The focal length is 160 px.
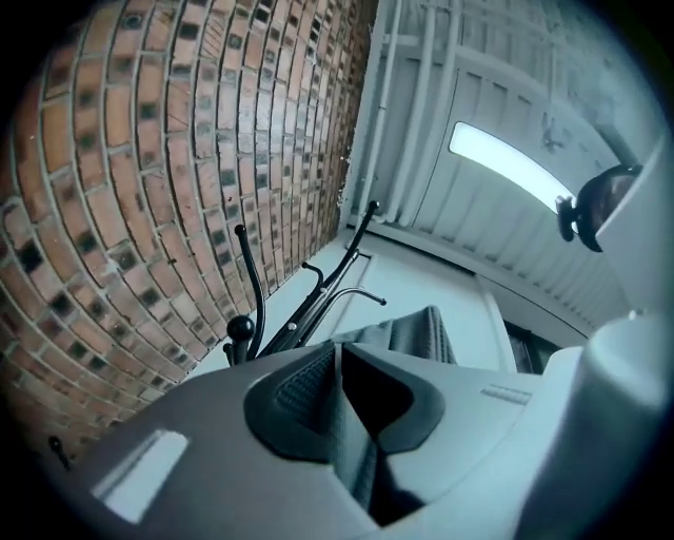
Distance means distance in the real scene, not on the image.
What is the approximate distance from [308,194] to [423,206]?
3.701 ft

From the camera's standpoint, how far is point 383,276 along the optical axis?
39.69 inches

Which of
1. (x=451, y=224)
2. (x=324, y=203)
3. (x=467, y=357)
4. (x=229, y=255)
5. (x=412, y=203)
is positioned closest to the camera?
(x=229, y=255)

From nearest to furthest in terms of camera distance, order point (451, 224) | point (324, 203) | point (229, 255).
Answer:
point (229, 255) → point (324, 203) → point (451, 224)

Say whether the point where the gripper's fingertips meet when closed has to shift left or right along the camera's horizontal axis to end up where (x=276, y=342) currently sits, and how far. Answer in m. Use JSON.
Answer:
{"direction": "left", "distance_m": 0.089}

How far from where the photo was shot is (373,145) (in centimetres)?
87.3

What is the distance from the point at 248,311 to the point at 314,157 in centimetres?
75.6

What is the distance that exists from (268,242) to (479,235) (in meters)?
1.731

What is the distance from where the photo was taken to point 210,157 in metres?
0.276

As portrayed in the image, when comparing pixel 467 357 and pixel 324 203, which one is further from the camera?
pixel 324 203

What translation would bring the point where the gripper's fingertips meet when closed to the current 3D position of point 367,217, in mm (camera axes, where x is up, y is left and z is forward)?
(161, -60, 214)

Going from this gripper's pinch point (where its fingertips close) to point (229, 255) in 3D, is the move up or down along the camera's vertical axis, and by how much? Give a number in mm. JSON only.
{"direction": "up", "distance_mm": 95}

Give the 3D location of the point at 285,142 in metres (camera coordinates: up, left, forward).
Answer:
(0.440, 0.170, 0.460)

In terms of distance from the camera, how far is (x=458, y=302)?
90.5 centimetres

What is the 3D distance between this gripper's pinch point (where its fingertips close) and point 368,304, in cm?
73.2

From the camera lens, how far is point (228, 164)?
1.074 feet

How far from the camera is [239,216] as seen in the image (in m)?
0.440

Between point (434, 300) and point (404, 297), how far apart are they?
0.216 meters

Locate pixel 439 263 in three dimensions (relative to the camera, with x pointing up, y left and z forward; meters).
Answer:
(0.050, -0.942, 1.278)

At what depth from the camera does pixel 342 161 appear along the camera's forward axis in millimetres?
891

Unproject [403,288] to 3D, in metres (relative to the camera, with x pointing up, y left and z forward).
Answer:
(-0.124, -0.433, 0.946)

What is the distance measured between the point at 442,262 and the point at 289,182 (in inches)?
55.30

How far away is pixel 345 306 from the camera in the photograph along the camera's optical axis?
0.769 meters

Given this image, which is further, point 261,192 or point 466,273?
point 466,273

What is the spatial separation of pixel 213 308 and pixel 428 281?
123.3 centimetres

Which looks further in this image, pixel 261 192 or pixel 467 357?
pixel 467 357

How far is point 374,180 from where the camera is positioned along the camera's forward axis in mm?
1374
